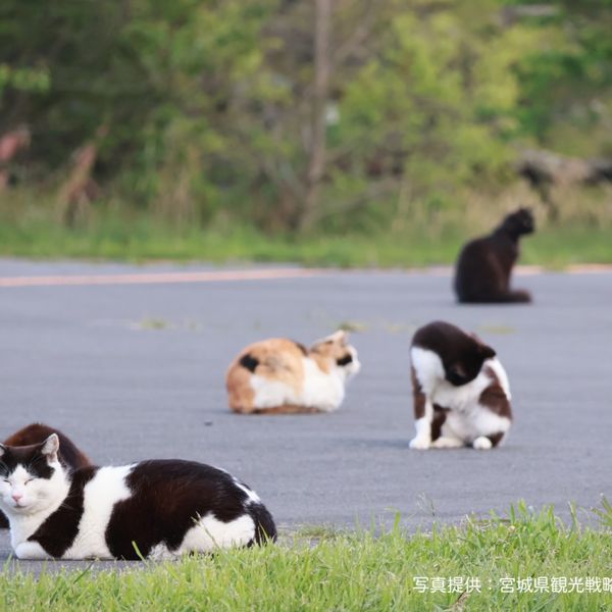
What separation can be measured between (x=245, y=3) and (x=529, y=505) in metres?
62.8

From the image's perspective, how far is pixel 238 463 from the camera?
1942cm

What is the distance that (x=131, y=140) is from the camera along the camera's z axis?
7856 cm

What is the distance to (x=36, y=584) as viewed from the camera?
12.1 m

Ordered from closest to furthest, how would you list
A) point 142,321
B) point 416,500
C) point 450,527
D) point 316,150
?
point 450,527
point 416,500
point 142,321
point 316,150

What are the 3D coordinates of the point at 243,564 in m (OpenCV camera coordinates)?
(-0.21, 0.86, 12.58)

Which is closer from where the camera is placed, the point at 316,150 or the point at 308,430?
the point at 308,430

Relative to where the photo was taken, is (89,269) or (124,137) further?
(124,137)

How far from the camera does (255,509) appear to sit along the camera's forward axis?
45.2 ft

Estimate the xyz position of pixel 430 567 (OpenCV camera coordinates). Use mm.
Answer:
(415, 868, 12484)

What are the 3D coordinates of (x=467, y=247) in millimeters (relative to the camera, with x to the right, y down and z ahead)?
(1950, -707, 45375)

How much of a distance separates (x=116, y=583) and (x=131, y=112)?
6534cm

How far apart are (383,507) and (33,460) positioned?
8.87ft

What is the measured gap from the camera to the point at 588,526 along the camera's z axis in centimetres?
1459

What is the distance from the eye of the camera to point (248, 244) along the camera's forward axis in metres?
65.8

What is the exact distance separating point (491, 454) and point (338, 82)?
196 ft

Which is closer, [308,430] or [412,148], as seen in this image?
[308,430]

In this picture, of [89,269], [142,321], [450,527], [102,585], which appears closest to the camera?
[102,585]

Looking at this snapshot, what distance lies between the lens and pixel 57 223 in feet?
222

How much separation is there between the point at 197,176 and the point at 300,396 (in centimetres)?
5335

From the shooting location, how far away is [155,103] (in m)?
77.2

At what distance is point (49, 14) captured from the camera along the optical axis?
240 ft

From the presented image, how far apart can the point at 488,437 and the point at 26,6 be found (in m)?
52.9
